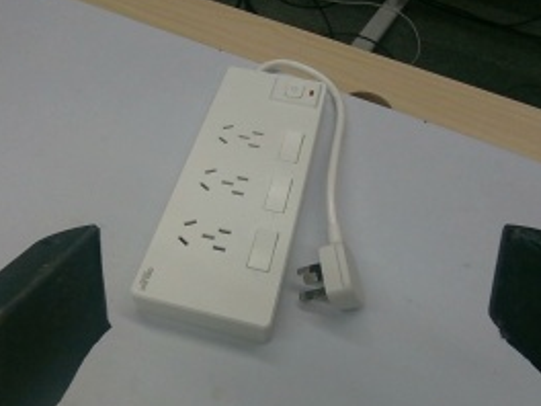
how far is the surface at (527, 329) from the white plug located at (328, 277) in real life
~177 millimeters
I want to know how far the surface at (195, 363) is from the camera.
~259 millimeters
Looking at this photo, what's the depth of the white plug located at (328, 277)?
~261 millimeters
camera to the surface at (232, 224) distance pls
~286 millimeters
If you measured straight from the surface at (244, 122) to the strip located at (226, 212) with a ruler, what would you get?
~83 millimeters
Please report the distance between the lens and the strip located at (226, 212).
~292 millimeters
